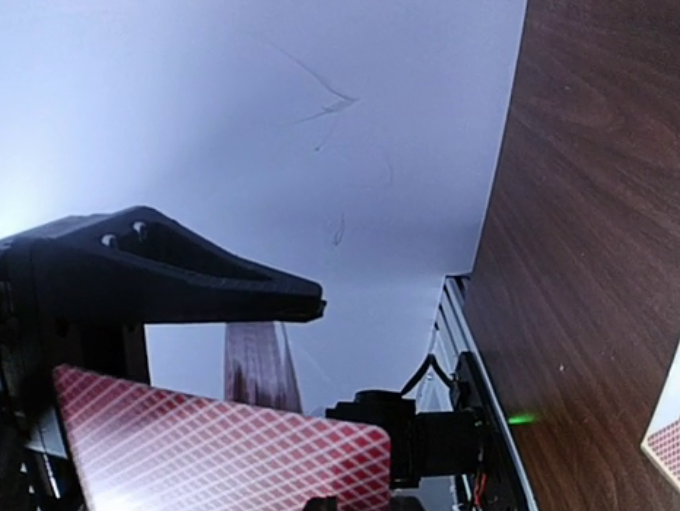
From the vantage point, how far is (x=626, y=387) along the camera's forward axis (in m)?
0.242

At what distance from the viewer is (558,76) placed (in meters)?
0.332

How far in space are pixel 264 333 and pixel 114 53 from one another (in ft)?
1.452

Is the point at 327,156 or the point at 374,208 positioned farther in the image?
the point at 374,208

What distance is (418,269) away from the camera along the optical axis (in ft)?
1.966

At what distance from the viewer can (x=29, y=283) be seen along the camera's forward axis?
118 millimetres

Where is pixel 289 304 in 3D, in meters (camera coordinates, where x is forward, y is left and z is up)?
(0.136, 0.014, -0.013)

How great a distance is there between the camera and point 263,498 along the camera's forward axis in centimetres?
9.7

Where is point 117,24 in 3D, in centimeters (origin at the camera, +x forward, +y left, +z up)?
(42.7, 22.5, 23.2)

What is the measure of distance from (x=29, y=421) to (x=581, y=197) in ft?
1.070

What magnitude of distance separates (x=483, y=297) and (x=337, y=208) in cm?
18.7

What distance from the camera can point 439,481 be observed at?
567 mm

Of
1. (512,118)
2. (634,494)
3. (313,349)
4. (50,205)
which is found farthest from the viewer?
(313,349)

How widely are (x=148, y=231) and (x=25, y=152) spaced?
1.516 feet

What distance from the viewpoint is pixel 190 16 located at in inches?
16.95

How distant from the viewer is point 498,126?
49.7cm

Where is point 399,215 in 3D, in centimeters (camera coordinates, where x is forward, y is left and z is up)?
(55.9, -6.7, 4.6)

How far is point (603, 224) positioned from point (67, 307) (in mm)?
287

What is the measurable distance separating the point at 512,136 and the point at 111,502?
0.413 metres

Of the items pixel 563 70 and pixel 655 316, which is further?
pixel 563 70

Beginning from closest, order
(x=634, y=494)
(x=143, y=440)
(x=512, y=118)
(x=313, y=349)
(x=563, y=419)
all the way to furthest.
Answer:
(x=143, y=440) → (x=634, y=494) → (x=563, y=419) → (x=512, y=118) → (x=313, y=349)

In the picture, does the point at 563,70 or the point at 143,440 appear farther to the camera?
the point at 563,70

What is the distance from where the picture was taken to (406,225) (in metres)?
0.567
